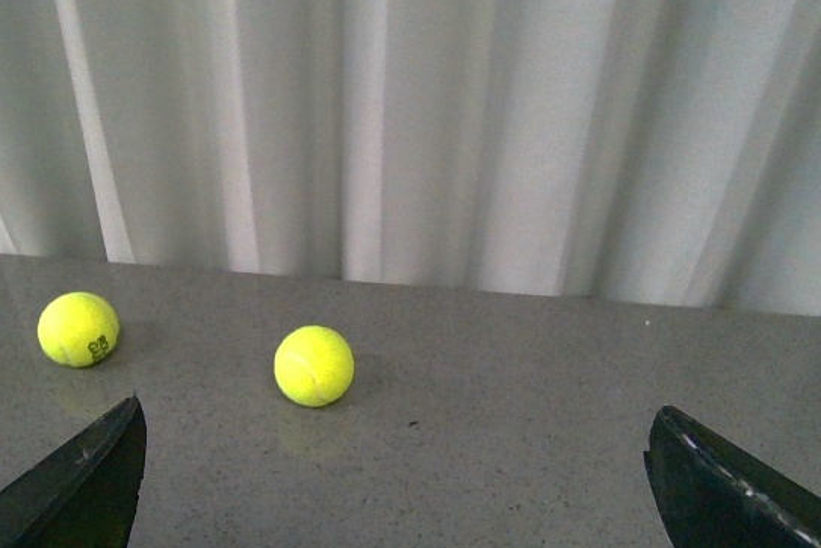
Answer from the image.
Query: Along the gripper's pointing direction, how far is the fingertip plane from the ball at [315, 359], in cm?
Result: 32.7
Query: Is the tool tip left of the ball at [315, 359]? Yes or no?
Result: No.
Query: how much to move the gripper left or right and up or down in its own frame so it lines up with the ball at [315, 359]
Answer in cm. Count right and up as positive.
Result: [-2.8, -23.5]
